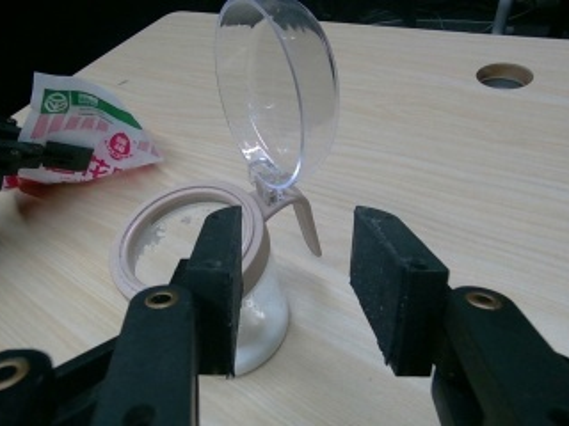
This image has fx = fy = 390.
Question: Let me know the depth of the surface at x=329, y=80.
[A] 28.9 cm [B] 61.2 cm [C] 6.4 cm [D] 13.6 cm
Answer: [D]

Question: what is distance of the surface at x=557, y=307 to the camera
[A] 23.4 cm [B] 36.0 cm
Answer: [A]

Question: what depth is the surface at x=422, y=393 at
[A] 9.7 cm [B] 21.3 cm
Answer: [B]

Question: In this picture, how far from the camera is the surface at x=537, y=283?
[A] 43.6 cm [B] 24.6 cm
Answer: [B]

Question: Tell me the distance from the viewpoint to the surface at x=347, y=325.
[A] 24.5 cm [B] 11.4 cm
Answer: [A]

Question: camera to the surface at x=536, y=224 longer than camera to the surface at x=253, y=110?
[A] Yes [B] No
Answer: [A]

